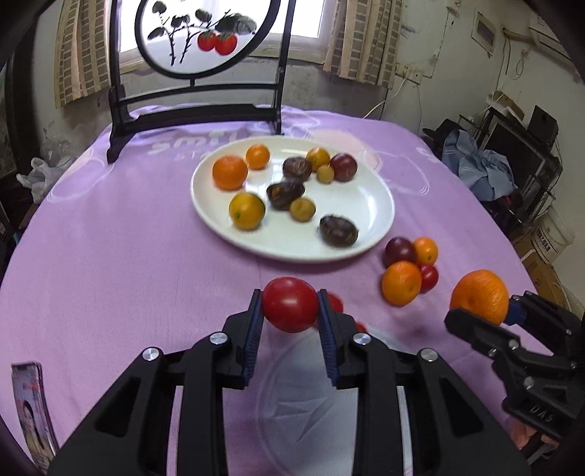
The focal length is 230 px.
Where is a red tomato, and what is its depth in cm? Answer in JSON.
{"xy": [290, 305], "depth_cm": 10.3}
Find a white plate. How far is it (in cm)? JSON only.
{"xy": [351, 209], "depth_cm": 28.8}
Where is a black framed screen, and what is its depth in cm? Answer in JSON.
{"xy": [194, 110], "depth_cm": 36.9}
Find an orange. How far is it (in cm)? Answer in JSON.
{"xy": [479, 295], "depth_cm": 9.4}
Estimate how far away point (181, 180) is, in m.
0.286
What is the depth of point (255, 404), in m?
0.135
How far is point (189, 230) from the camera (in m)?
0.234
